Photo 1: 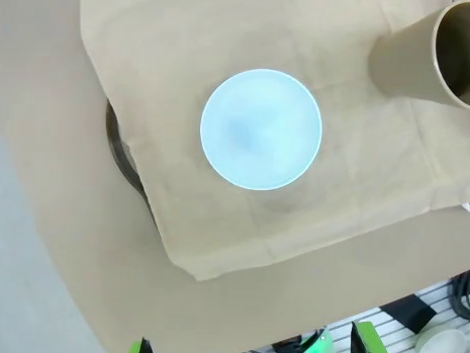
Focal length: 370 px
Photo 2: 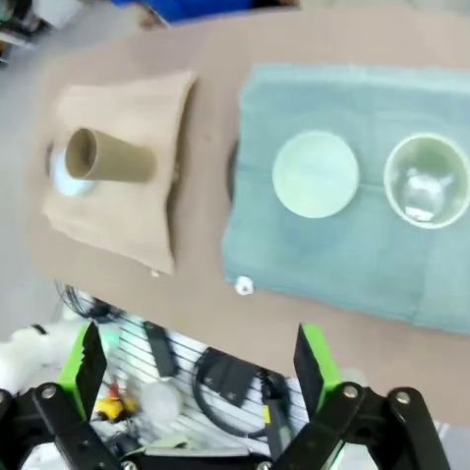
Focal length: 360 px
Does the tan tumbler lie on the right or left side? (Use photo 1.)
Right.
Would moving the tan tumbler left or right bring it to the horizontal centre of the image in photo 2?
Right.
